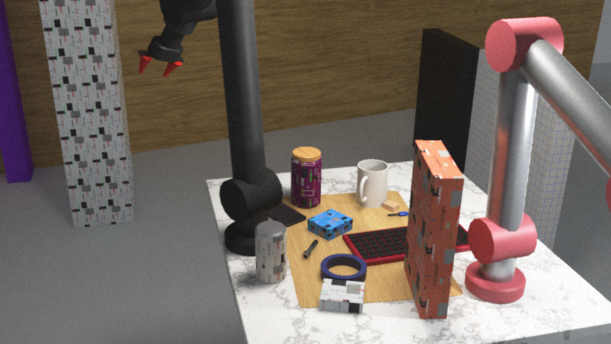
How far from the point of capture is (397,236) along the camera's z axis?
4.942 ft

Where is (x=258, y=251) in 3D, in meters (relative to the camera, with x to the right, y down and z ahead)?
(-0.099, 0.166, 1.323)

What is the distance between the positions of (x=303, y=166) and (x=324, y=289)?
408mm

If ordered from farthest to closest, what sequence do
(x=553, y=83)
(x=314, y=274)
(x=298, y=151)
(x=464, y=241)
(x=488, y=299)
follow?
(x=298, y=151)
(x=464, y=241)
(x=314, y=274)
(x=488, y=299)
(x=553, y=83)

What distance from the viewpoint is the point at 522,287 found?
1293mm

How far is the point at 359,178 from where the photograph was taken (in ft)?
5.430

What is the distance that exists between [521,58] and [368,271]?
558 mm

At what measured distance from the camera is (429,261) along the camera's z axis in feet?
3.895

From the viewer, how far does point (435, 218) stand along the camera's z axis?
1.150m

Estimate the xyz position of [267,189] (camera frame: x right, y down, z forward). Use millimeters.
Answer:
(-85, 39, 1418)

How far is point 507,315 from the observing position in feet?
4.124

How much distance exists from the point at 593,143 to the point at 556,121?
1.393m

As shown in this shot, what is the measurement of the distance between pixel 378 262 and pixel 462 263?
19.2cm

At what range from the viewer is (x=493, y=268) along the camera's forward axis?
129.0 centimetres

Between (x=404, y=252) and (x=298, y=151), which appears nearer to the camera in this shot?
(x=404, y=252)

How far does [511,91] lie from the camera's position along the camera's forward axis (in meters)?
1.159

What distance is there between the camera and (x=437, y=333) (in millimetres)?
1204

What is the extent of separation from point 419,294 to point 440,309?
0.161 feet

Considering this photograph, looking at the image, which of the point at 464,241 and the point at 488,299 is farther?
the point at 464,241

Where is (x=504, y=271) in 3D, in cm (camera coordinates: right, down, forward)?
(40.6, 20.2, 128.8)

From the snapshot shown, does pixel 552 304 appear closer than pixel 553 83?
No

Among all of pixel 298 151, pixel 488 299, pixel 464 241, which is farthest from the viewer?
pixel 298 151

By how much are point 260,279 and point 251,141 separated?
0.969ft
